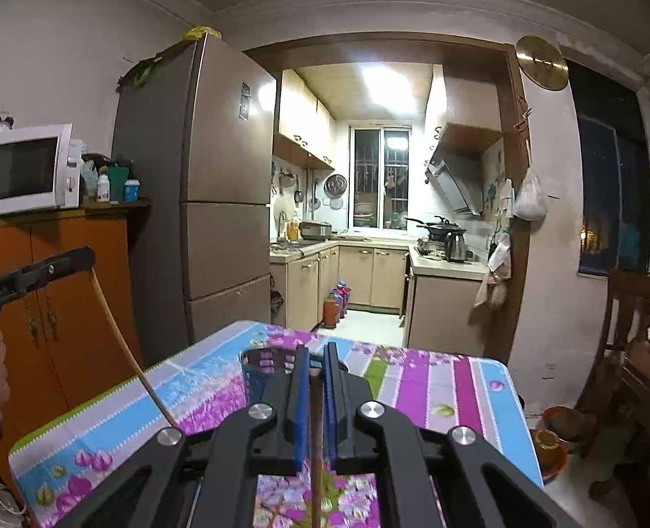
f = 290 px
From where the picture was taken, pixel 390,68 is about 2.02 m away.
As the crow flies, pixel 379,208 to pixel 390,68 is 1.87 m.
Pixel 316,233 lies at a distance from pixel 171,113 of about 2.31 m.
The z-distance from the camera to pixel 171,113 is 0.90 m.
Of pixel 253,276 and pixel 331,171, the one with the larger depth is pixel 331,171.
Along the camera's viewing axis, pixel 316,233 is 3.15 m out.
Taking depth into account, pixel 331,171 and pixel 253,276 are 2.57 m apart.
